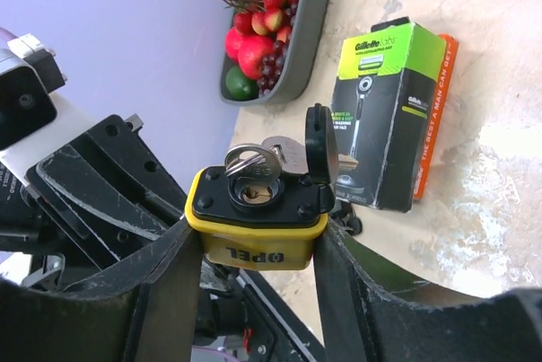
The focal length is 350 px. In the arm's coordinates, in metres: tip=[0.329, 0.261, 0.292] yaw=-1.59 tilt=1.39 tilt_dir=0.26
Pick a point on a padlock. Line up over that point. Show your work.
Padlock: pixel (259, 215)
Where the gripper would land: right of the picture
Gap right in the picture ≈ 0.024 m, ignoring height (the point only appears left of the landing spot because of the viewpoint)
Gap up in the picture ≈ -0.006 m
Picture right, in the arm's axes = (cos(yaw), sin(yaw)) = (cos(-1.59), sin(-1.59)) = (-0.019, -1.000)
Picture up, in the arm's axes = (-sin(yaw), cos(yaw)) = (1.000, -0.019)
Move = gap right × picture right + gap up × picture up = 0.024 × (-0.019, -1.000) + (-0.006) × (1.000, -0.019) = (-0.006, -0.024) m
Target = tip + move = (0.329, 0.261) + (-0.006, -0.024) = (0.323, 0.237) m
Length of the move = √((-0.006)² + (-0.024)²) = 0.025 m
Lined up already (within 0.02 m)? 0.025 ≥ 0.02, so no
